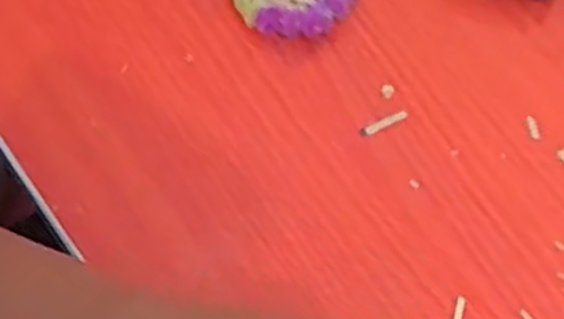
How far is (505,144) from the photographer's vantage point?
390 mm

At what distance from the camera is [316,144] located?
375 millimetres

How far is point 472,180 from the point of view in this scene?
1.246 ft

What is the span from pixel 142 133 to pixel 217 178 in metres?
0.040

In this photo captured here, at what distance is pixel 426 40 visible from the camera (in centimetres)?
41.0

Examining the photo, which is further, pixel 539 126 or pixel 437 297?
pixel 539 126

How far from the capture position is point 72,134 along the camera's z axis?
1.195ft

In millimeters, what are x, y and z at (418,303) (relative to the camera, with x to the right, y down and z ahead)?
(54, 58, 350)

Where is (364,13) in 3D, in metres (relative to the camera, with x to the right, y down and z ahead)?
(0.037, -0.068, 0.409)

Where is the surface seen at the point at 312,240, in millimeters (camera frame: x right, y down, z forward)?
(12, 34, 352)

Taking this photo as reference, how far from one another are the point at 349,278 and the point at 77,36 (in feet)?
0.549

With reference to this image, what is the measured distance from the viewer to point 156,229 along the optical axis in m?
0.347

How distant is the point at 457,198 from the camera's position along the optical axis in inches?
14.74

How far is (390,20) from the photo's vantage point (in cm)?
41.1

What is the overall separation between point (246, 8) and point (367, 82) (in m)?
0.064

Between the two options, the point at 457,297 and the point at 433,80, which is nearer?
the point at 457,297

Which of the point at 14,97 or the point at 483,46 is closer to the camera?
the point at 14,97

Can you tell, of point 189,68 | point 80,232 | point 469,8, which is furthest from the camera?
point 469,8

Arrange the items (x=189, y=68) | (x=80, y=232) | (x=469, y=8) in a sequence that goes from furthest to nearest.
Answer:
(x=469, y=8), (x=189, y=68), (x=80, y=232)

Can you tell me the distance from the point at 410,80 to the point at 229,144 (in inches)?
3.51

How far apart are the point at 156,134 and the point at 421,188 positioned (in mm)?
116

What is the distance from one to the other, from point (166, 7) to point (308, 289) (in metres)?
0.153

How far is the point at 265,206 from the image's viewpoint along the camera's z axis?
0.357 metres
